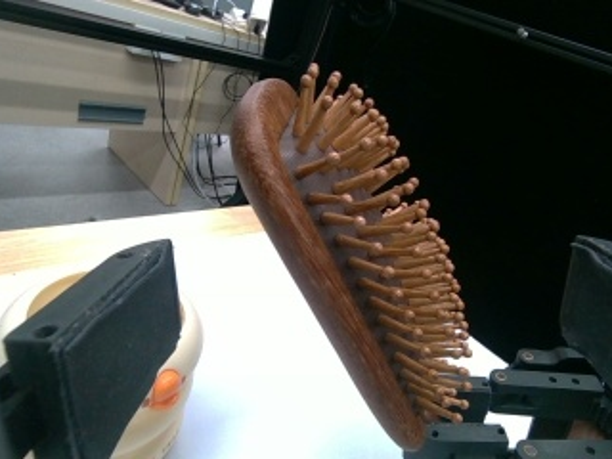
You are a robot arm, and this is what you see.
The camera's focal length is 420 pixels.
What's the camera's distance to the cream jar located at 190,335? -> 24 centimeters
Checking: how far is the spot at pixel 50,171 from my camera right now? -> 169 centimeters
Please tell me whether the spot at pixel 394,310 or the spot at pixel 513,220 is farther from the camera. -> the spot at pixel 513,220
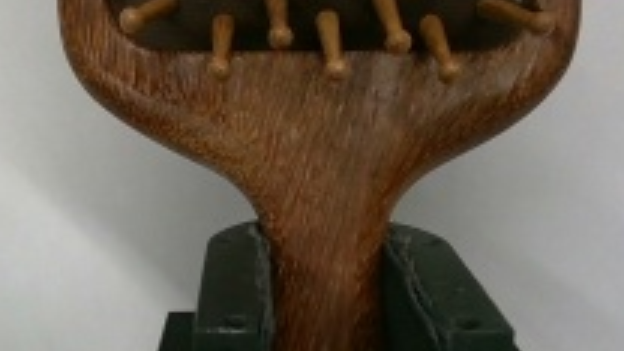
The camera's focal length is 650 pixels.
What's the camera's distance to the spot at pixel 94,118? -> 15 centimeters
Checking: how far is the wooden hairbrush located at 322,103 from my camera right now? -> 9 centimeters
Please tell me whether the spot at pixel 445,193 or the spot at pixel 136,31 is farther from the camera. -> the spot at pixel 445,193
